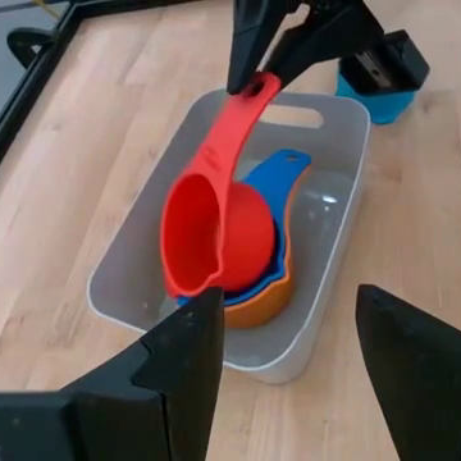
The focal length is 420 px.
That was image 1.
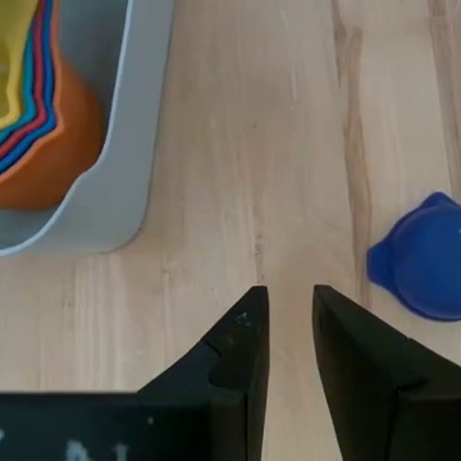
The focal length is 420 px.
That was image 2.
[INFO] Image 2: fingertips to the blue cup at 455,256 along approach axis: 2 inches
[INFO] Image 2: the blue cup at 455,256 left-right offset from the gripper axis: right: 3 inches
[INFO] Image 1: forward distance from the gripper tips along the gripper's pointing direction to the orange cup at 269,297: 6 inches
